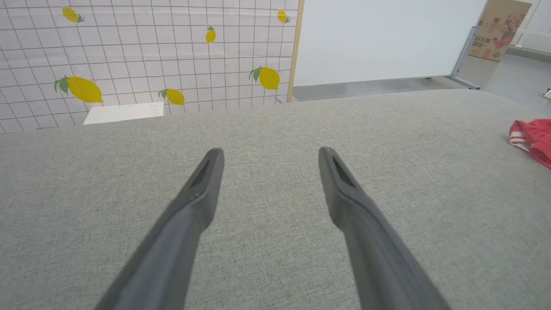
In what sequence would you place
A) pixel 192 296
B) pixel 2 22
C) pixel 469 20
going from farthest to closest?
pixel 469 20
pixel 2 22
pixel 192 296

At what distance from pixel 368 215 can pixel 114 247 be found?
6.99 inches

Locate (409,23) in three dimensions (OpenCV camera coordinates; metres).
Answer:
(0.648, -0.633, 1.148)

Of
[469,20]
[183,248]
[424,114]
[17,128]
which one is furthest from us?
[469,20]

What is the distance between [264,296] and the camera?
0.156m

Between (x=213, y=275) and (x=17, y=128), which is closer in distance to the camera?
(x=213, y=275)

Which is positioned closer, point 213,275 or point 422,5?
point 213,275

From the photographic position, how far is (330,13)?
0.974 meters

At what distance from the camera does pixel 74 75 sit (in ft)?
2.093

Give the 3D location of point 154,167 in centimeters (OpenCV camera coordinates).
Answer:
(-12.1, 1.2, 23.5)

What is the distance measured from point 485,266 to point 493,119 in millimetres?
334

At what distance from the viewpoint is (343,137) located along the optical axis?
0.308 m

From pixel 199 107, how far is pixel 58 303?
75.6cm

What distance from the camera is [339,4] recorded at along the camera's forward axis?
965mm

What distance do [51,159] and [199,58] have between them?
59.4cm

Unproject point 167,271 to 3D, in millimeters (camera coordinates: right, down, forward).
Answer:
(-27, 29, 60)

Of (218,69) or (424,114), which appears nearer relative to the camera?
(424,114)

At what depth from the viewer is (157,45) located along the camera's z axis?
0.672m

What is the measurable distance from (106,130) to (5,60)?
0.606 m

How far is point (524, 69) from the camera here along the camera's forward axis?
208.0 centimetres

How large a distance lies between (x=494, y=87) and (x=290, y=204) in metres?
2.120

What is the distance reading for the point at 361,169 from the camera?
26.0 cm

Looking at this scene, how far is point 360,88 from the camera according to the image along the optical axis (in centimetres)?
129.2
